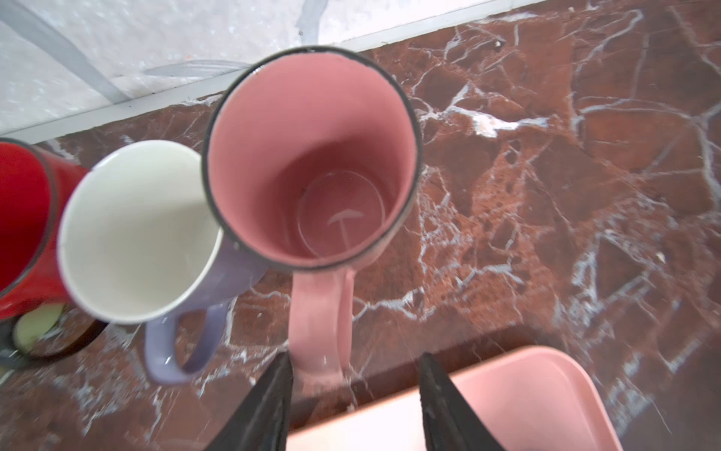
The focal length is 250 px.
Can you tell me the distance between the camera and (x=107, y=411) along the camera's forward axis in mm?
194

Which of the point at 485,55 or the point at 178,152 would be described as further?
the point at 485,55

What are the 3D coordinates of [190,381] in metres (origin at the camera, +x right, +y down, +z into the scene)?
(-0.131, 0.114, 0.196)

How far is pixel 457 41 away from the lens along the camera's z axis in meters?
0.241

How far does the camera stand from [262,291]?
206 mm

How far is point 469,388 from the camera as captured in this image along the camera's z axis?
0.183m

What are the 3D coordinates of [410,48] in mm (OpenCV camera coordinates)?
(49, -157, 241)

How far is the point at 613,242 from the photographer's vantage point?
20.2 cm

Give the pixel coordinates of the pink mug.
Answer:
(311,155)

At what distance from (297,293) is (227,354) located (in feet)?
0.482

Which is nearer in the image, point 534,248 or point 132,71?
point 534,248

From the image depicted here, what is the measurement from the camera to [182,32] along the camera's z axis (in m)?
0.223

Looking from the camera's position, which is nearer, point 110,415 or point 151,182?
point 151,182

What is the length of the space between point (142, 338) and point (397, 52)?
0.321 metres

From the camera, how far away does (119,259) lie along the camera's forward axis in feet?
0.473

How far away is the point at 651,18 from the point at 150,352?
1.525ft

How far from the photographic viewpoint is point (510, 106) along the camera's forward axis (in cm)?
22.6

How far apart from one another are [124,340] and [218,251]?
0.527 feet
